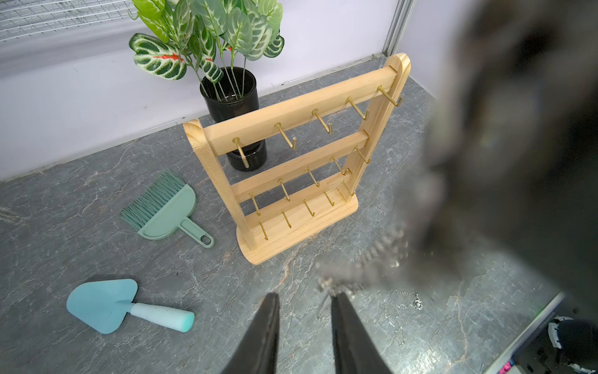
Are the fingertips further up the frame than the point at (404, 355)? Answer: Yes
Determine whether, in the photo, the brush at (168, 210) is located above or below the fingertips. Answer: Above
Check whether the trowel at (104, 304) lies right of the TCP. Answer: No
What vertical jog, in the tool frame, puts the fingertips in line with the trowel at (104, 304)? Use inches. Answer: 8.9in down
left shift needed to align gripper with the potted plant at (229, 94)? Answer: Yes
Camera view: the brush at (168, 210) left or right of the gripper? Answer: Left
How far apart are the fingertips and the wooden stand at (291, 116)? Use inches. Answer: 5.9in
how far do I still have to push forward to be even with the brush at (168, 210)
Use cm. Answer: 29.4cm
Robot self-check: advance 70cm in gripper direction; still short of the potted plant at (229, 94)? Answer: No
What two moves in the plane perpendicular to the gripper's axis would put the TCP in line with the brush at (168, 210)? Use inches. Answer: 10.5in left and 5.8in down
